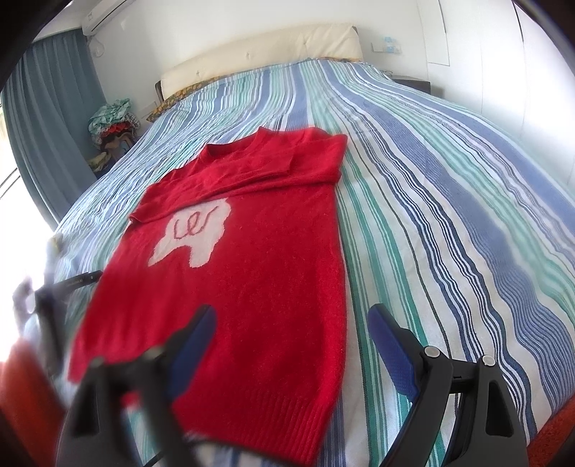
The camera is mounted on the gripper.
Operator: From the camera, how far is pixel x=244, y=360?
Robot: 143mm
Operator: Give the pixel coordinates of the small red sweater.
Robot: x=259, y=266
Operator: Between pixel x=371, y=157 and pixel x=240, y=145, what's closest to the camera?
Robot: pixel x=371, y=157
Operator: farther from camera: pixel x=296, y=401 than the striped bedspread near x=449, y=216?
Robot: nope
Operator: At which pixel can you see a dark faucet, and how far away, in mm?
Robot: no dark faucet in this image
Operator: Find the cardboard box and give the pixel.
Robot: can't see any cardboard box
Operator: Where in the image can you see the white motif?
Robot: x=196, y=230
